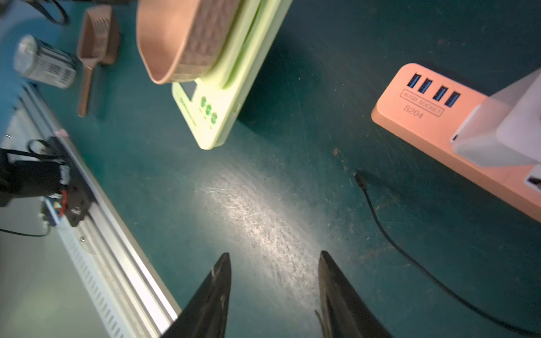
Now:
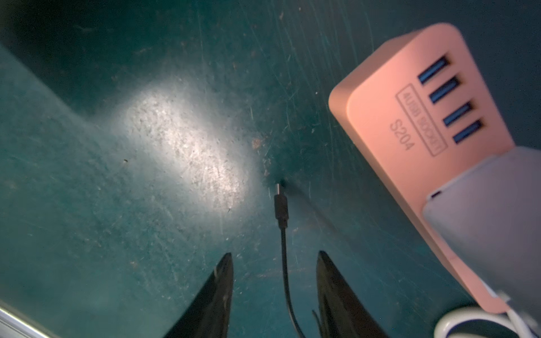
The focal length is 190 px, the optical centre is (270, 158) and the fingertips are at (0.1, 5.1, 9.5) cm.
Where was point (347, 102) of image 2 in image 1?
[376, 107]
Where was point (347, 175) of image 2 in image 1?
[401, 157]
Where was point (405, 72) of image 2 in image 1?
[400, 86]
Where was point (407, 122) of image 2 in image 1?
[413, 105]
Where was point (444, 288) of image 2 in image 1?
out of view
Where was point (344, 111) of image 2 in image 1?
[377, 112]
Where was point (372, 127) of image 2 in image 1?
[394, 113]
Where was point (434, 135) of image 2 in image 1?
[432, 106]
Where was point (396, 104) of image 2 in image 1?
[402, 99]
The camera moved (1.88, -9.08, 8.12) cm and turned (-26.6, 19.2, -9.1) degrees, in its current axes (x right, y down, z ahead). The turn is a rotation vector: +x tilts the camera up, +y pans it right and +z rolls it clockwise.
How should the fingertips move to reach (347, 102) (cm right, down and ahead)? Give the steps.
Match in image 1: (376, 107)
Lens distortion: small
Corrected for the turn = (376, 107) rotated by (26.6, -19.2, 9.1) degrees = (332, 23)
Parallax in y = 23 - 102 = -79 px
Pixels from centre = 23 - 158 = -135 px
Depth = (focal length · move down - pixels from centre · move ahead) / parallax = (190 · (-9.08) - (-135) · 8.12) / (-79) = (-1725.2 - (-1096.2)) / (-79) = -629 / (-79) = 8.0 cm
Right of the camera ≈ 3.2 cm
Down from the camera ≈ -2.2 cm
Offset = (right, down, depth) - fingertips = (3.2, -2.2, 8.0) - (0.1, 5.1, 9.5) = (3.1, -7.3, -1.5) cm
Between the fingers? no
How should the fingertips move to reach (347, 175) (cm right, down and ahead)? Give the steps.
Match in image 1: (401, 157)
Lens distortion: small
Corrected for the turn = (401, 157) rotated by (26.6, -19.2, 9.1) degrees = (334, 85)
Parallax in y = 85 - 175 = -90 px
Pixels from centre = 85 - 158 = -73 px
Depth = (focal length · move down - pixels from centre · move ahead) / parallax = (190 · (-9.08) - (-73) · 8.12) / (-90) = (-1725.2 - (-592.76)) / (-90) = -1132.44 / (-90) = 12.6 cm
Right of the camera = (x - centre x) · depth / focal length = (347 - 270) · 12.6 / 190 = 5.1 cm
Down from the camera = (y - centre y) · depth / focal length = (175 - 158) · 12.6 / 190 = 1.1 cm
Offset = (right, down, depth) - fingertips = (5.1, 1.1, 12.6) - (0.1, 5.1, 9.5) = (5.0, -4.0, 3.1) cm
Between the fingers? no
